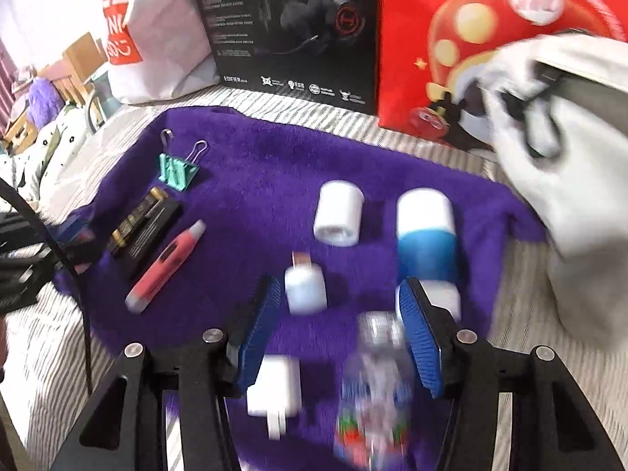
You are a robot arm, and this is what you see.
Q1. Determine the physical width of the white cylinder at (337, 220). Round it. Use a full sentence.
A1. A grasp on the white cylinder at (337, 220) requires a jaw opening of about 3 cm.

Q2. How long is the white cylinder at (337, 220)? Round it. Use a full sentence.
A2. The length of the white cylinder at (337, 220) is about 4 cm.

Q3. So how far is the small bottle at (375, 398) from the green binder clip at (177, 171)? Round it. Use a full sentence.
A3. Going straight from the small bottle at (375, 398) to the green binder clip at (177, 171) covers 23 cm.

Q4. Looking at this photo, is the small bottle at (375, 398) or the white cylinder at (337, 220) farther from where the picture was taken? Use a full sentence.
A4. Comparing the white cylinder at (337, 220) and the small bottle at (375, 398), the more distant object is the white cylinder.

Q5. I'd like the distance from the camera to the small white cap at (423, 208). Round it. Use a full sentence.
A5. The z-distance from the camera to the small white cap at (423, 208) is 16 cm.

